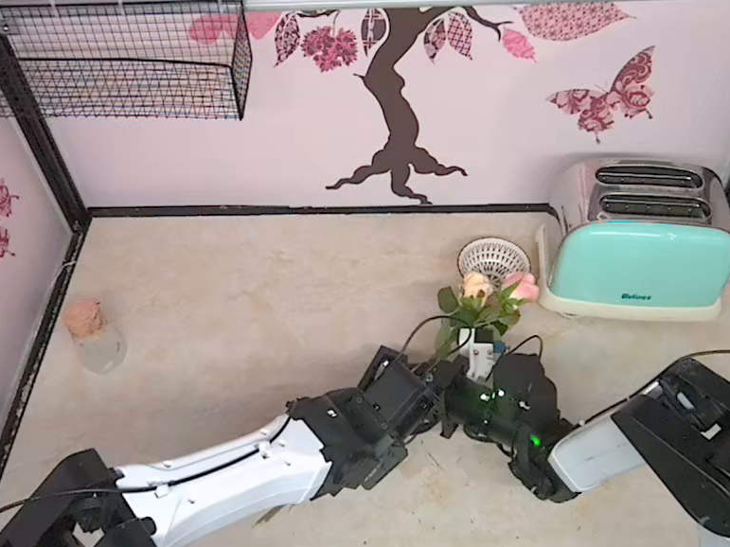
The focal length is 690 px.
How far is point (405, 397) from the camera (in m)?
0.66
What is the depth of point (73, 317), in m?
0.95
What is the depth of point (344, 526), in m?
0.88
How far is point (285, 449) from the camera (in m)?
0.56
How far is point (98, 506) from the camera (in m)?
0.48
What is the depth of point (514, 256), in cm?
110.9
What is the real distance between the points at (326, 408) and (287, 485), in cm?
8.9
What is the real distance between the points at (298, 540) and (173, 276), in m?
0.50
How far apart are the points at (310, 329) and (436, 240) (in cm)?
27.6
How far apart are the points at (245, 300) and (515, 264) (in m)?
0.44
